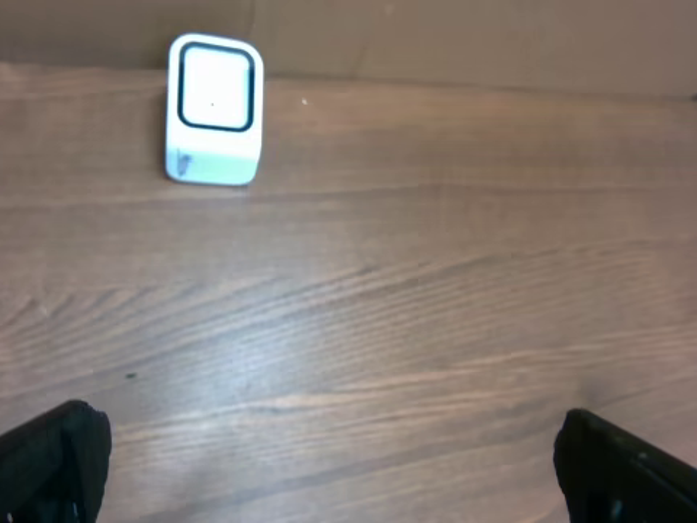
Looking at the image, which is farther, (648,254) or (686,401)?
(648,254)

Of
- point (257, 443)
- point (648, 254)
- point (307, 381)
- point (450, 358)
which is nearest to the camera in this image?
point (257, 443)

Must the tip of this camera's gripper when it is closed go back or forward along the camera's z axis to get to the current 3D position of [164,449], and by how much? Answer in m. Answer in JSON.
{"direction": "forward", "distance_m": 0.300}

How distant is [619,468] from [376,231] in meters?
0.47

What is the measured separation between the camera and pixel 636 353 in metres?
0.62

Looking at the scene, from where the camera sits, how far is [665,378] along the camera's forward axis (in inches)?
24.40

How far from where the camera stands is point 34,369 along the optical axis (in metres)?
0.38

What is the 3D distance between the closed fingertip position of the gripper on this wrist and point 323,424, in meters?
0.38

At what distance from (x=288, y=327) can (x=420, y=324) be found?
0.15 m

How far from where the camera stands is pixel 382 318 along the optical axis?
1.669ft

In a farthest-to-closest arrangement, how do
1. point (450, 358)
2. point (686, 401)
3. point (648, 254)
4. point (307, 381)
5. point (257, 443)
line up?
point (648, 254)
point (686, 401)
point (450, 358)
point (307, 381)
point (257, 443)

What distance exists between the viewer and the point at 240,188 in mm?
504

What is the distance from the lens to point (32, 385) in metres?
0.38

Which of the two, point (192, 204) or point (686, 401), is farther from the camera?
point (686, 401)

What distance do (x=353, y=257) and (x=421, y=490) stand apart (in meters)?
0.24

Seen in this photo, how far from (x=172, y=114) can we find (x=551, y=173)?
0.51 m

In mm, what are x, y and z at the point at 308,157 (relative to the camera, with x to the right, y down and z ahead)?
(-47, -120, 547)

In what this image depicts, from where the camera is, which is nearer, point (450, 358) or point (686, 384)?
point (450, 358)

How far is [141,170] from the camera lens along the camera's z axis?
1.549 feet

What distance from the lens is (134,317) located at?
42.2 cm

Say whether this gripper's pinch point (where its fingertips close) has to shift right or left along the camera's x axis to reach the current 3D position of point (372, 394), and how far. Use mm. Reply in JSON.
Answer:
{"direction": "right", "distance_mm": 29}

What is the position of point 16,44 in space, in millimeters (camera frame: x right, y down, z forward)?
(-340, -223, 464)

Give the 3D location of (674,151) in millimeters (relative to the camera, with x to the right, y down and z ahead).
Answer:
(539, -182, 799)

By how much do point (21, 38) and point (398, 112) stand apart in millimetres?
429

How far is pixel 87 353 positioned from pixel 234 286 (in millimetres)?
142

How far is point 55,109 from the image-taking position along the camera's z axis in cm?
46.3

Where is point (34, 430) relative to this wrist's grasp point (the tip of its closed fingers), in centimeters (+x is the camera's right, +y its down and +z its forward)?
(-4.7, -0.6, -2.0)
